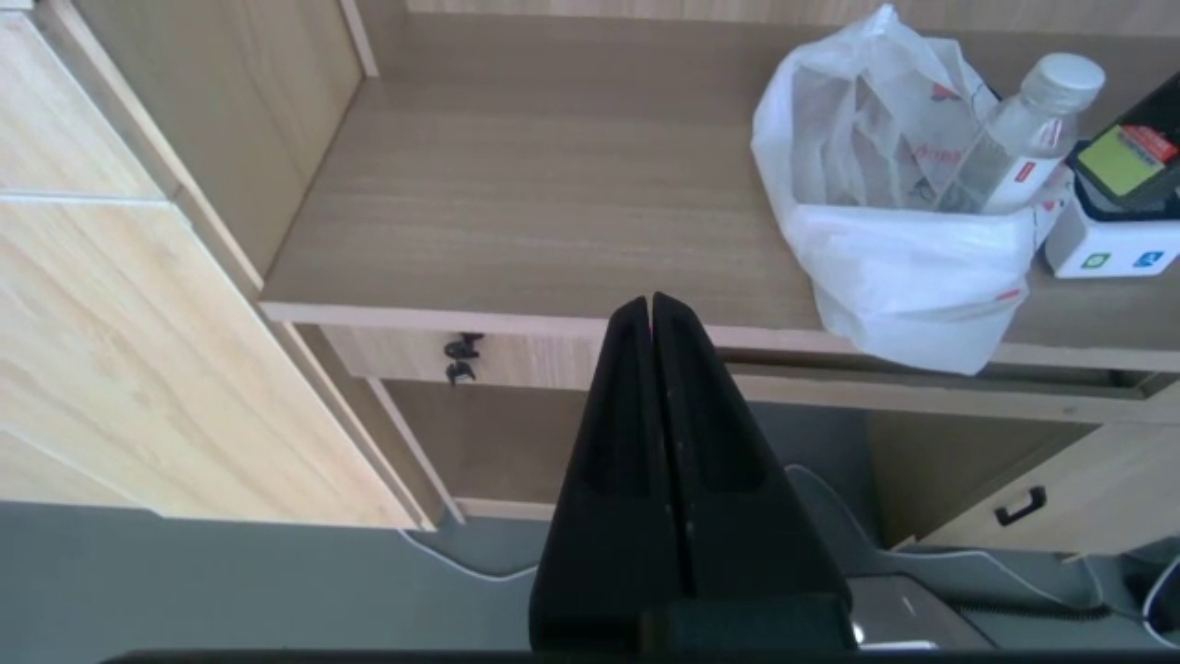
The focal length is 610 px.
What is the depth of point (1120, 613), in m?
0.955
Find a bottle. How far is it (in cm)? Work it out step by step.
Position in the image: (1026, 139)
Opposite edges: (985, 118), (1058, 162)
Span in pixels = sqrt((1058 - 985)^2 + (162 - 118)^2) = 85 px
Actual span ≈ 5.1 cm
Distance from the camera = focal length * actual span / span in pixels = 610 * 5.1 / 85 = 36.6 cm
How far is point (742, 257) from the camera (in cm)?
51.1
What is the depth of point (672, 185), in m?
0.559
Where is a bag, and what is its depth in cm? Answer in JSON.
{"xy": [874, 104], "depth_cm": 58.2}
